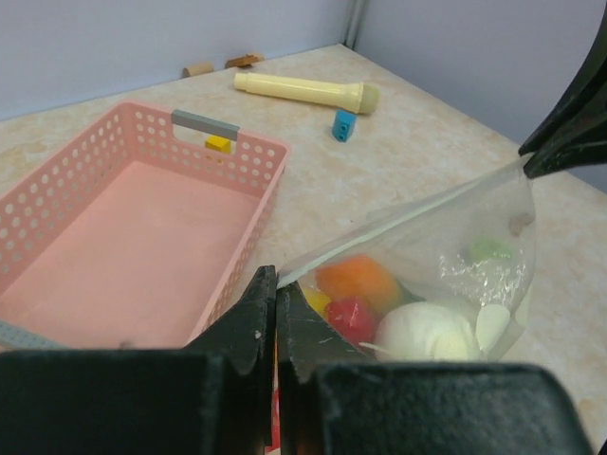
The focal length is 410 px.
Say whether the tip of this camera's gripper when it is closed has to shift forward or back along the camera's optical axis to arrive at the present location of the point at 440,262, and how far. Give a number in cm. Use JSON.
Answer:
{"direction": "forward", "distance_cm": 8.3}

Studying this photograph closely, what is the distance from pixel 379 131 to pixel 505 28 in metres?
0.282

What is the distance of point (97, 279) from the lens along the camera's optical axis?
379 mm

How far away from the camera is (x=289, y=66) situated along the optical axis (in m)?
0.774

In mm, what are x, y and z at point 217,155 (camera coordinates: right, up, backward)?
(-100, 83, -470)

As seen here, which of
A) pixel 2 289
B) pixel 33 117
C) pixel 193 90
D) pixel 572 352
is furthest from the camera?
pixel 193 90

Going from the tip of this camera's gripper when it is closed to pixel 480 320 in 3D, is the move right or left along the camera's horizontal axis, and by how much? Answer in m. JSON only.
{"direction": "right", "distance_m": 0.107}

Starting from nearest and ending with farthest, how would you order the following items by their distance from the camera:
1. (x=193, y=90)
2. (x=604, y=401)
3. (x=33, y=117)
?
1. (x=604, y=401)
2. (x=33, y=117)
3. (x=193, y=90)

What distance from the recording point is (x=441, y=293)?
0.227 meters

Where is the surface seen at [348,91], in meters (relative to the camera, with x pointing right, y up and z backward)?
(0.070, 0.215, -0.653)

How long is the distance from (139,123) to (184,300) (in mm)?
224

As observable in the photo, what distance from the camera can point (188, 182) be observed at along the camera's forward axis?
0.495 metres

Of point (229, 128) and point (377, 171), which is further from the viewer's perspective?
point (377, 171)

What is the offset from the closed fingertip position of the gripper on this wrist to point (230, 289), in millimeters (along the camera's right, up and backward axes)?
(-55, -37, -220)

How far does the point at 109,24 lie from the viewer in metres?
0.573

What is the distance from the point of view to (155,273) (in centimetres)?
39.6

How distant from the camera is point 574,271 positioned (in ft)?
1.644

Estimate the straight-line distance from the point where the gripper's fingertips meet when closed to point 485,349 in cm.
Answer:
14.7

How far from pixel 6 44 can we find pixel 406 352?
1.995 ft

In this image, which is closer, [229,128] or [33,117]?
[229,128]

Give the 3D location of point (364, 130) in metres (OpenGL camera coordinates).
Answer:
(0.094, 0.152, -0.650)

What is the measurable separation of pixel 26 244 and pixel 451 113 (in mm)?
675

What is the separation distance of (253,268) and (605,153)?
0.301m

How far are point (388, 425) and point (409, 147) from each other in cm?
64.0

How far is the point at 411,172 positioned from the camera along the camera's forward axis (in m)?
0.591

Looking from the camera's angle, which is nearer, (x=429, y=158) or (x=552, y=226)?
(x=552, y=226)

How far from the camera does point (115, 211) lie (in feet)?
1.449
